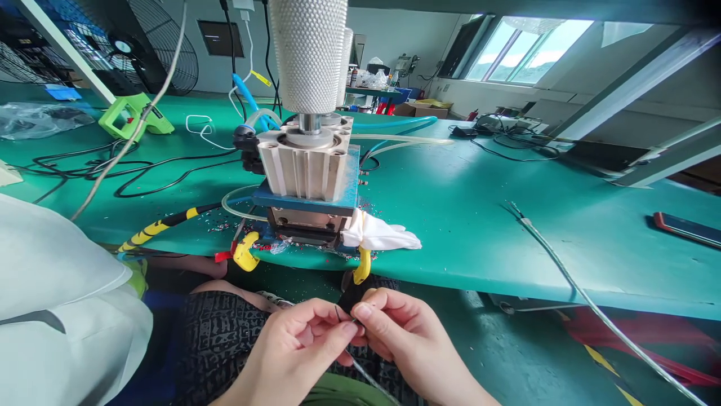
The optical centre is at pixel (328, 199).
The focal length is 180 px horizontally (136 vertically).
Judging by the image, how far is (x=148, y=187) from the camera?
375 mm

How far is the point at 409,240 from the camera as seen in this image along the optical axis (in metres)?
0.223

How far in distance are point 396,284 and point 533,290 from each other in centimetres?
27.7

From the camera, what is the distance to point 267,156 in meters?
0.107

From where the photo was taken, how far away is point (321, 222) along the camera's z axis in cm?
18.4

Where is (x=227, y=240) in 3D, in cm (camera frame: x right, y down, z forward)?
(-17.6, 9.4, 30.5)

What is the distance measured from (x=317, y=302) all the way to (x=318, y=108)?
0.760 ft

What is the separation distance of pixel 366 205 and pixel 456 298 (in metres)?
1.068

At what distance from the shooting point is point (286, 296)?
2.818ft

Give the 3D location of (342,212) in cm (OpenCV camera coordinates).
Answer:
(1.1, 1.3, 13.5)

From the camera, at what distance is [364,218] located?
21.5 cm

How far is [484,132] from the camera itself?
865 millimetres

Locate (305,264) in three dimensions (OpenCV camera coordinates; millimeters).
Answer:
(-34, 125, 254)

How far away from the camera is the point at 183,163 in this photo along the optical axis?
17.22 inches

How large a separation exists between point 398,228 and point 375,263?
90 millimetres

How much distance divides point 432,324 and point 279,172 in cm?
23.4

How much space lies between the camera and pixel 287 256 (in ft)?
0.837
